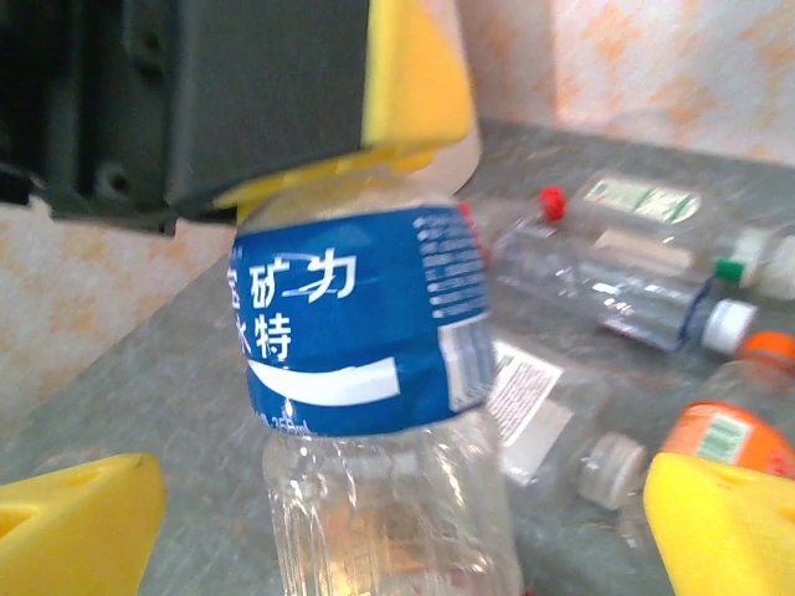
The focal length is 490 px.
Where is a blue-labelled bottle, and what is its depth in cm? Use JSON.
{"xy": [357, 282], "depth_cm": 9.7}
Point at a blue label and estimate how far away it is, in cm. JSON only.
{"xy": [360, 311], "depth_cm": 9.7}
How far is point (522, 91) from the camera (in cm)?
59.0
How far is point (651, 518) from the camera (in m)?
0.09
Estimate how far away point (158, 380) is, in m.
0.50
